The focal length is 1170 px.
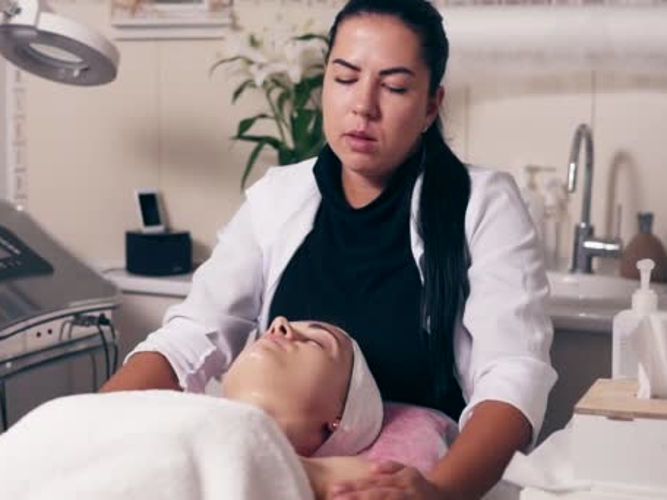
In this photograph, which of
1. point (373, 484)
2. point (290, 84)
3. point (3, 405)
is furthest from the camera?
point (290, 84)

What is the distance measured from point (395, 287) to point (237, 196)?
108 cm

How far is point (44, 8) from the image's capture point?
1.81m

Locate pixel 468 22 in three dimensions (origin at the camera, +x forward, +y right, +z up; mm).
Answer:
(2287, 263, 443)

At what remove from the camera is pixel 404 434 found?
144cm

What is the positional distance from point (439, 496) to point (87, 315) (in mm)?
1039

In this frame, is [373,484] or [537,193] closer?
[373,484]

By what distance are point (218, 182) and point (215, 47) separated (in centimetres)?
30

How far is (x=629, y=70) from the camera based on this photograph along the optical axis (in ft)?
7.41

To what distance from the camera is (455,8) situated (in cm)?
233

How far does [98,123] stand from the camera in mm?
2722

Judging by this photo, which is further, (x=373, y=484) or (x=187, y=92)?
(x=187, y=92)

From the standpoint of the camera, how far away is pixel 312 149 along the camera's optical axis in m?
2.40

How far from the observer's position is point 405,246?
1.64 meters

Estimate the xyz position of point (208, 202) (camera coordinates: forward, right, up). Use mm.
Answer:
(2671, -285, 108)

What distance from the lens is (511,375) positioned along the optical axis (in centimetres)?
147

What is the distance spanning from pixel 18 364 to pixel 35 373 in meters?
0.65

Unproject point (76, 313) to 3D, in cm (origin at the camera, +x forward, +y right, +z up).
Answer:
(208, -46, -11)

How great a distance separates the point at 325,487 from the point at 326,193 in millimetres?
581

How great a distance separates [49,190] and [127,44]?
1.31 ft

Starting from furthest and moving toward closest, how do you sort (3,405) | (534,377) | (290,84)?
(290,84) > (3,405) > (534,377)

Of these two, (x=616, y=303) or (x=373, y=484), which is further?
(x=616, y=303)

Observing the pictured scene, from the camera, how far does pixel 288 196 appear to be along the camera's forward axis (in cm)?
175
